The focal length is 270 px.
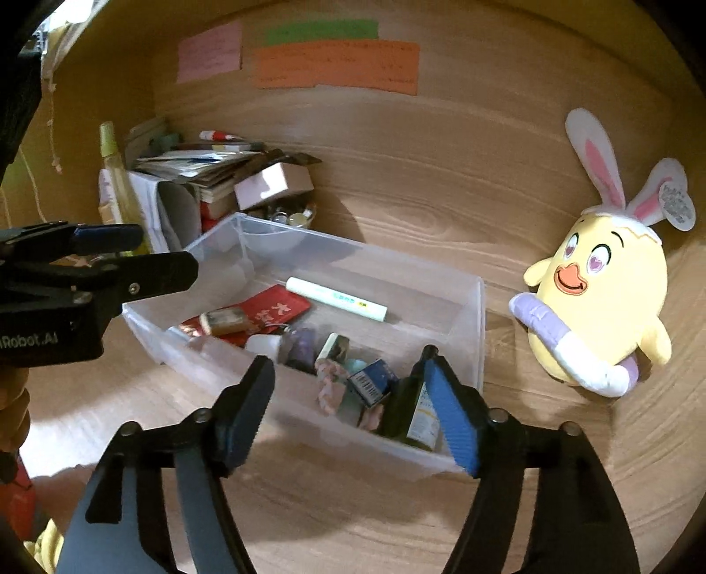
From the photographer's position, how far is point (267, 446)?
172 millimetres

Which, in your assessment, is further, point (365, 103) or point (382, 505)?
point (365, 103)

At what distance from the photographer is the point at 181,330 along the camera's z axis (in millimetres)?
208

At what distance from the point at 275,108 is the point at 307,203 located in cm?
14.3

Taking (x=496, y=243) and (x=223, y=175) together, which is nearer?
(x=223, y=175)

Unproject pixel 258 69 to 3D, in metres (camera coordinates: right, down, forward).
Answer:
(-0.118, -0.297, 0.255)

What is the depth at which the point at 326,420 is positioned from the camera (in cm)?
12.2

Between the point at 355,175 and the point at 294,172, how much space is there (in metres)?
0.076

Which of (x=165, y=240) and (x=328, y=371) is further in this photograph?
(x=165, y=240)

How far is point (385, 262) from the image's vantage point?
0.238m

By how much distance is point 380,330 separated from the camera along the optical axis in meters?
0.264

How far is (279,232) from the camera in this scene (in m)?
0.262

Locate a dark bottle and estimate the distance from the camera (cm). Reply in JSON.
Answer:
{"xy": [408, 415], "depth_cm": 15.8}

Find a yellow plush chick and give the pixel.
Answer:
(605, 305)

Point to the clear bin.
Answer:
(479, 309)

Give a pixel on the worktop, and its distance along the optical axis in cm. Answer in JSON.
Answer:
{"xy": [353, 521], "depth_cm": 13.4}

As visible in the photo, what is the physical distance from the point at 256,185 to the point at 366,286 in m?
0.173

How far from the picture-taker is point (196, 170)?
0.234 metres

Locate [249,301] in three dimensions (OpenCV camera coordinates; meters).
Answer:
(-0.102, 0.008, 0.269)

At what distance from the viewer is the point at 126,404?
0.172 meters

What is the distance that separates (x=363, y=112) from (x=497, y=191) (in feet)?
0.584

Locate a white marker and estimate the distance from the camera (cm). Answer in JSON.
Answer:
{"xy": [336, 299], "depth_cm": 26.9}
